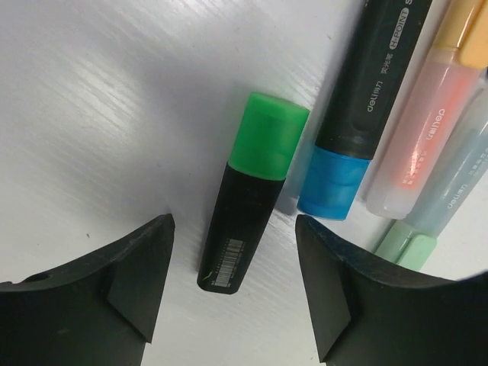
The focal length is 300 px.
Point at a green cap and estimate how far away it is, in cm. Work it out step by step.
Location: (273, 121)
Endpoints: (255, 176), (281, 99)
Size in the image = √((281 - 255)² + (176 - 99)²) = 81 px
Real size ≈ 3.3 cm
Depth = focal length × real size / size in the image = 300 × 3.3 / 81 = 12.2 cm
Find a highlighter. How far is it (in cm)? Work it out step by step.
Location: (444, 87)
Endpoints: (408, 97), (457, 119)
Size in the image = √((457 - 408)² + (119 - 97)²) = 54 px
Real size ≈ 2.3 cm
Depth = focal length × real size / size in the image = 300 × 2.3 / 54 = 12.8 cm
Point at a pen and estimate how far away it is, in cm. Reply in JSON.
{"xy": [389, 28], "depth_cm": 11.0}
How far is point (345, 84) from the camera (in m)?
0.121
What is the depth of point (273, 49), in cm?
11.9
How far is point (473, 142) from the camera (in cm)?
13.6
